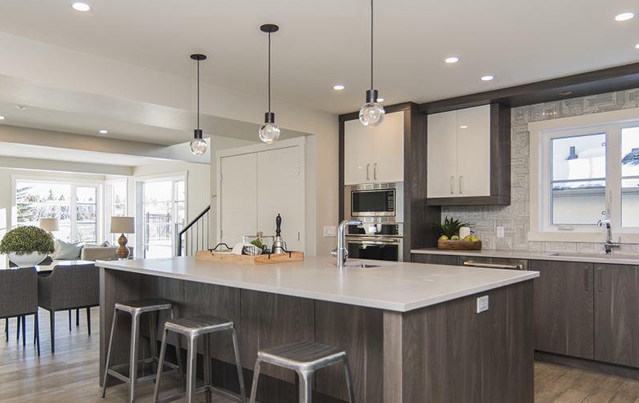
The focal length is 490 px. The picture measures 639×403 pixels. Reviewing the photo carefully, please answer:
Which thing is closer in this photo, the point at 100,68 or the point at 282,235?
the point at 100,68

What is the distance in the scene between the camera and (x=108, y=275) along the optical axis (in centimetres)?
337

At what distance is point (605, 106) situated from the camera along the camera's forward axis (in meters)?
4.69

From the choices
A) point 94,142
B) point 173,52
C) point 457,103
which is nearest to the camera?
point 173,52

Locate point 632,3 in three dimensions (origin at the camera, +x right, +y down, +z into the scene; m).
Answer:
(1.76, -1.11, 3.09)

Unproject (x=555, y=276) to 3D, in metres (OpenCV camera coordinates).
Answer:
(1.91, 0.63, 4.23)

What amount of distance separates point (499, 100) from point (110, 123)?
488 cm

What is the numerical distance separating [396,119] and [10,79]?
355 centimetres

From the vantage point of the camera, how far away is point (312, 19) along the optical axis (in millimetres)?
3151

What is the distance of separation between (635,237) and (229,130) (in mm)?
3838

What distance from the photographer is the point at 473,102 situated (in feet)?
16.6

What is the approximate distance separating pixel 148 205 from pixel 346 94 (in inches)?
269

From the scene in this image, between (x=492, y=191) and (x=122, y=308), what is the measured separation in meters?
3.59

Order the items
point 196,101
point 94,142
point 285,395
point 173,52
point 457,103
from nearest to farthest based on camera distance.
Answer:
point 285,395
point 173,52
point 196,101
point 457,103
point 94,142

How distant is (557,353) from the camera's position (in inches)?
166

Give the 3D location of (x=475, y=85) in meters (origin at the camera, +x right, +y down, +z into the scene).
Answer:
(1.39, -1.04, 4.73)

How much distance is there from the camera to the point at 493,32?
11.4ft

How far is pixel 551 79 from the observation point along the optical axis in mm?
4541

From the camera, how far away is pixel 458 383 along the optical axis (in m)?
2.12

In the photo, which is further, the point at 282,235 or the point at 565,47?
the point at 282,235

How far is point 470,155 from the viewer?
5108 mm

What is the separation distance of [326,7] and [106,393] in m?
2.86

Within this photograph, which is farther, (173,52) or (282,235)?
(282,235)
